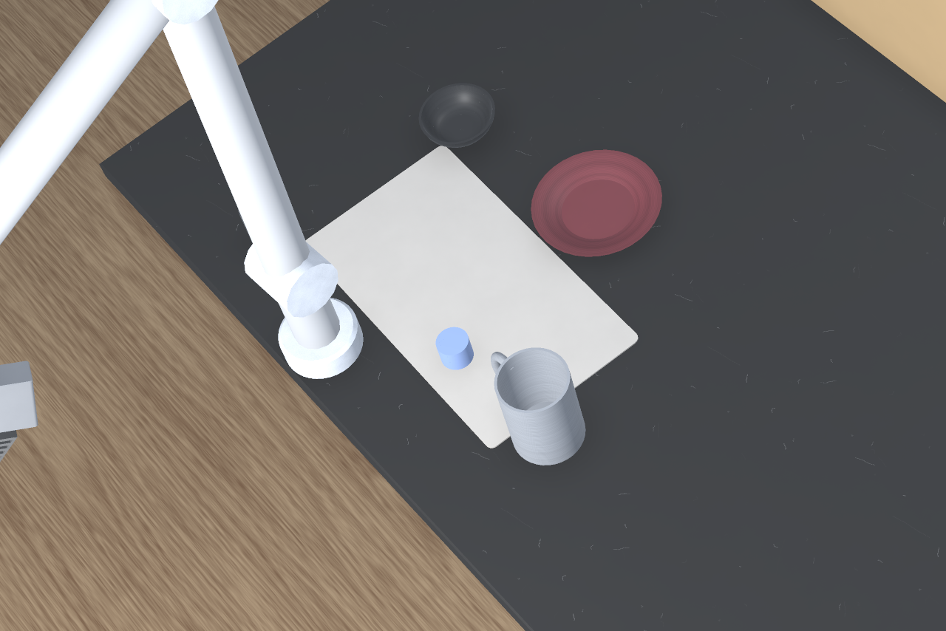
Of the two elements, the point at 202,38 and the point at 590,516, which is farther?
the point at 590,516

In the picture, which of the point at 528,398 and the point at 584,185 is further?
the point at 584,185

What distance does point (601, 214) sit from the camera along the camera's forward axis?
255.2 centimetres

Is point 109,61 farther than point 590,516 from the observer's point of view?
No

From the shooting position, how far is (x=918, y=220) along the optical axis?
2475mm

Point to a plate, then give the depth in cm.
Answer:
(596, 203), 256.1 cm

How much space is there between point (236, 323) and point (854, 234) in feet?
3.89

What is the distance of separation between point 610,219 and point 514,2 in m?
0.36

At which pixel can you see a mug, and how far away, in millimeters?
(535, 390), 2409 millimeters

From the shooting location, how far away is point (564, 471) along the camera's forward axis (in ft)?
7.83

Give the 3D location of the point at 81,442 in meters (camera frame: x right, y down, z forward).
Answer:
(-0.565, 0.184, 3.322)

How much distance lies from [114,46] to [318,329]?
524 millimetres

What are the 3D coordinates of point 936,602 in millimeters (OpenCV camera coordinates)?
(448, 278, 2227)

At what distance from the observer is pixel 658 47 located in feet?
8.78

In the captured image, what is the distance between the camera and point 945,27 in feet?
8.03

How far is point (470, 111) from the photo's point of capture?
2.67m

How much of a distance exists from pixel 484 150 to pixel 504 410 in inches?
16.60

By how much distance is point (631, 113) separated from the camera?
2630mm

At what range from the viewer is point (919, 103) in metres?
2.56
